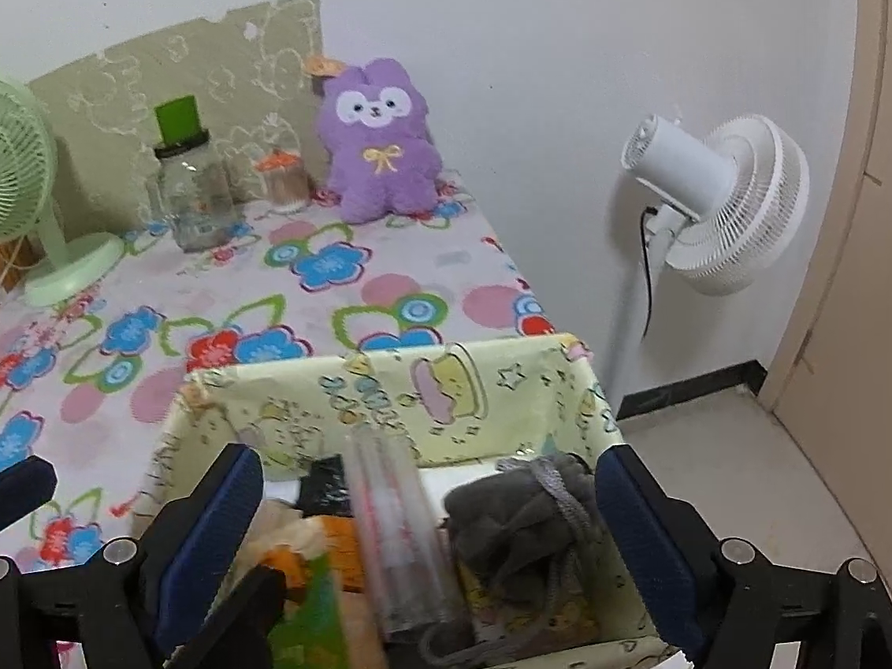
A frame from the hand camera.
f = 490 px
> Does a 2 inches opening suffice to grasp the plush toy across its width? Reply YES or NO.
NO.
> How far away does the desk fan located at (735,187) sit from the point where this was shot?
The distance between the camera and the desk fan located at (735,187) comes out to 21.8 inches.
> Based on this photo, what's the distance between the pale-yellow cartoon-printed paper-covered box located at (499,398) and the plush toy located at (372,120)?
The Euclidean distance from the pale-yellow cartoon-printed paper-covered box located at (499,398) to the plush toy located at (372,120) measures 16.5 inches.
